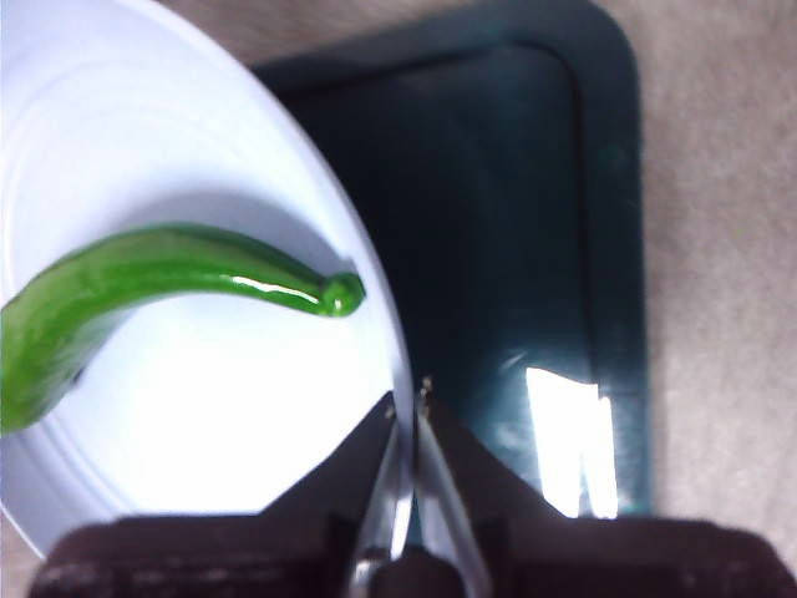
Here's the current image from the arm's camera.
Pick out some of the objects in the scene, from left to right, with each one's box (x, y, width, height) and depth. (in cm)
1. green chili pepper: [0, 224, 365, 210], 16.3 cm
2. dark green tray: [255, 0, 395, 513], 14.9 cm

